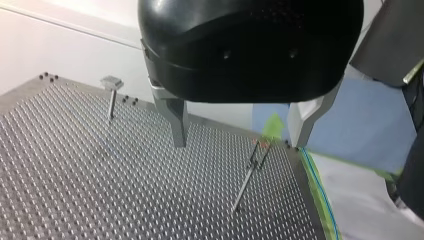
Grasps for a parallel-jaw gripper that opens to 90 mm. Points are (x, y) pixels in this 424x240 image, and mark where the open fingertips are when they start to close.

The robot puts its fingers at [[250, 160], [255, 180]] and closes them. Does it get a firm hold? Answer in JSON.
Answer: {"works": true}

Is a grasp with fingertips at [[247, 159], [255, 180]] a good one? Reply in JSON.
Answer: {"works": true}

